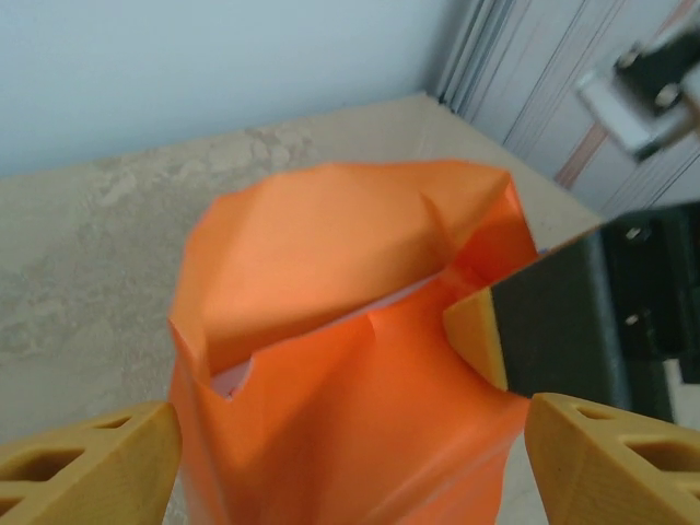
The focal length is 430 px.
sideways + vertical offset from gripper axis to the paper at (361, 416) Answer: Right: 0.4 centimetres, down: 3.2 centimetres.
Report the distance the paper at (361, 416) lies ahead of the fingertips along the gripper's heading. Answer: Roughly 3.0 centimetres.
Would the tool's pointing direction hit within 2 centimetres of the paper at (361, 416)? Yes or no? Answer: no
